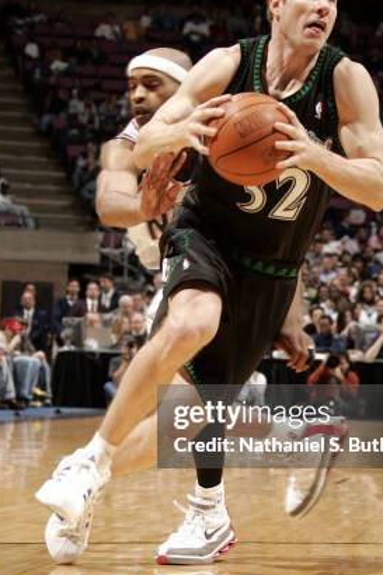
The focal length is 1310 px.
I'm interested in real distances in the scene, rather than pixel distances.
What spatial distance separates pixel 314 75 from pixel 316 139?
22 centimetres

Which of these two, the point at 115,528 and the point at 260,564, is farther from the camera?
the point at 115,528

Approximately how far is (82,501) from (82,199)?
17.4 m

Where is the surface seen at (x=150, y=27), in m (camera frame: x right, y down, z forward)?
(-0.78, -5.00, 25.15)

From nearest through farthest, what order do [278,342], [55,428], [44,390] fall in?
[278,342]
[55,428]
[44,390]

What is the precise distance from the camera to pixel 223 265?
4405mm

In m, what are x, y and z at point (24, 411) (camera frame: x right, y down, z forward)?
(-1.81, 1.35, 14.24)

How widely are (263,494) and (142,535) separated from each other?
1.84m

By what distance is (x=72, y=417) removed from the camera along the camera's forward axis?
13.8 meters

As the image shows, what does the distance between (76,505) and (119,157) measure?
1.44m

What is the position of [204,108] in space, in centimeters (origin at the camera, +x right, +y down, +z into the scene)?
(4, -55, 403)

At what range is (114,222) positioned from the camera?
468 centimetres

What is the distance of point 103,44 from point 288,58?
20323mm

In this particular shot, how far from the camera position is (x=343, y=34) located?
989 inches

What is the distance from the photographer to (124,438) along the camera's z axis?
4.23m

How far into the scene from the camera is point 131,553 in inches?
182

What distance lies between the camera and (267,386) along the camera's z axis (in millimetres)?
13808

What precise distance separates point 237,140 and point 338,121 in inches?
25.5

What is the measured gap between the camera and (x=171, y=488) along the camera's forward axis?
705 cm

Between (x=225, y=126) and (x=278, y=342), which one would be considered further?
(x=278, y=342)

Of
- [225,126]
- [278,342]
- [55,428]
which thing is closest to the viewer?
[225,126]

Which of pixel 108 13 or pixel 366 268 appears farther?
pixel 108 13

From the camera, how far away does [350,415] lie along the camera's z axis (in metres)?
13.6
